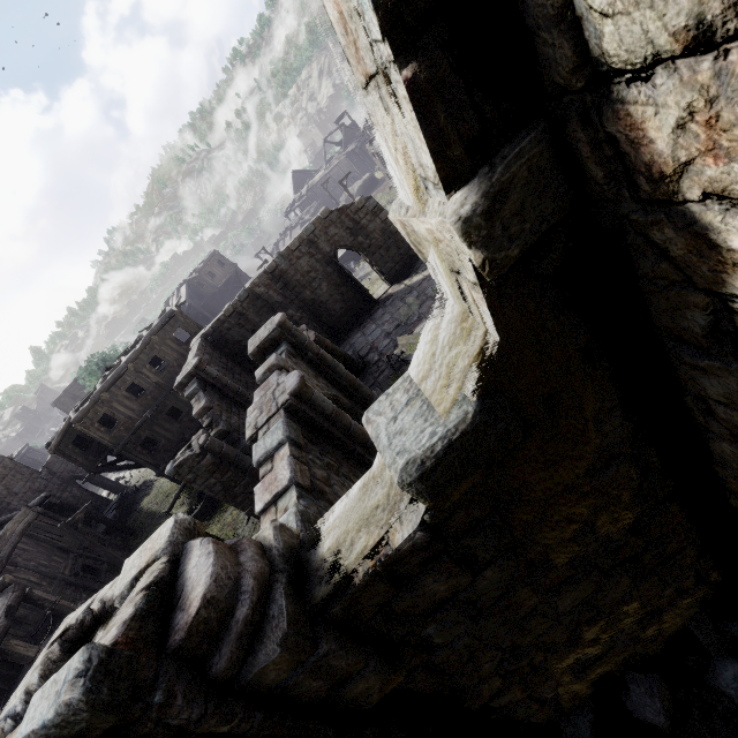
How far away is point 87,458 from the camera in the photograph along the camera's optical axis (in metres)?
23.9

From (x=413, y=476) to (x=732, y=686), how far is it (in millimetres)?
5310

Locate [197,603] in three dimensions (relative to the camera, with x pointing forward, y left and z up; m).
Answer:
(2.25, 1.05, -1.43)

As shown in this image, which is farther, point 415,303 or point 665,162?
point 415,303

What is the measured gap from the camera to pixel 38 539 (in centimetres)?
1850

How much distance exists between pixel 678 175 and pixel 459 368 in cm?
121

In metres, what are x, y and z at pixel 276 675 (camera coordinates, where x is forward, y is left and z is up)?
(2.34, 0.59, -1.94)

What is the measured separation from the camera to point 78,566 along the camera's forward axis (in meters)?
18.6

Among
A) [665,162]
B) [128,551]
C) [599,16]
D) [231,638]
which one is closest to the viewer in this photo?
[599,16]

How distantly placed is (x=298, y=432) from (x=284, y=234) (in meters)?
58.2

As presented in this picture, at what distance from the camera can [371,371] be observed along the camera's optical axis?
1798 cm

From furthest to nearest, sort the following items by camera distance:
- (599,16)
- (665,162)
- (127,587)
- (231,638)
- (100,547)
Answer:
(100,547)
(127,587)
(231,638)
(665,162)
(599,16)

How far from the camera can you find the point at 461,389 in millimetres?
2105

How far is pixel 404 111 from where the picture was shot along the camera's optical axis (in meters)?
1.50

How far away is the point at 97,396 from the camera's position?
72.9 ft

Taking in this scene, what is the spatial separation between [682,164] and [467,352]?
4.09 feet

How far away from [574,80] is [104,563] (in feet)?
88.0

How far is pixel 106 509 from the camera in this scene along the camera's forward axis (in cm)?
2980

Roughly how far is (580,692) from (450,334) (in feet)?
16.6

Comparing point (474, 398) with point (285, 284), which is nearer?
point (474, 398)

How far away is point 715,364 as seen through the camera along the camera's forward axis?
1898 mm

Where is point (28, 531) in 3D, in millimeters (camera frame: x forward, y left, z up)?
(18391, 16983, -8075)

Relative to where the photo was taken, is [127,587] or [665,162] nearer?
[665,162]
